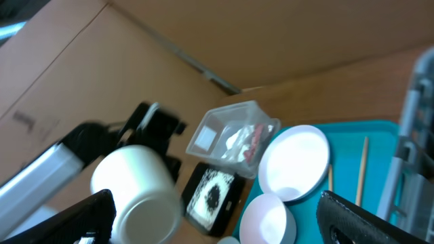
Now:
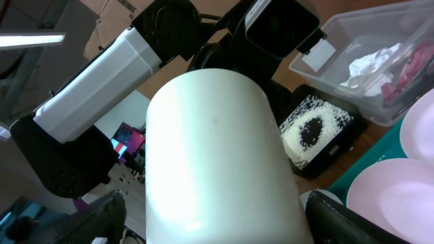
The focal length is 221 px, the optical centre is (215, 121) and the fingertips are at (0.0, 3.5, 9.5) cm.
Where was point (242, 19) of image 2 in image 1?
[139, 125]
